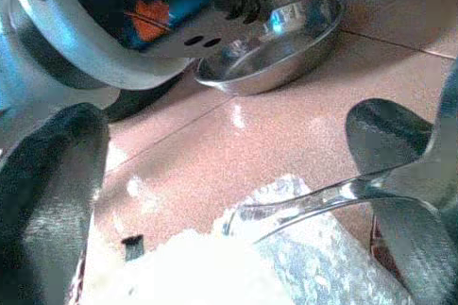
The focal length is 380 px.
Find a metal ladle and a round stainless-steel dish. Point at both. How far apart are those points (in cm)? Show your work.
Metal ladle: at (442, 187), depth ≈ 5.9 cm
Round stainless-steel dish: at (299, 36), depth ≈ 39.4 cm
Offset across the image ≈ 9.5 cm
Depth offset = 39.4 − 5.9 = 33.5 cm
Distance = √(offset across the image² + depth offset²) = √(9.5² + 33.5²) = 34.8 cm
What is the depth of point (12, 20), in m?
0.12
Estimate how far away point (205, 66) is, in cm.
40.7
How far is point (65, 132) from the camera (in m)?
0.08
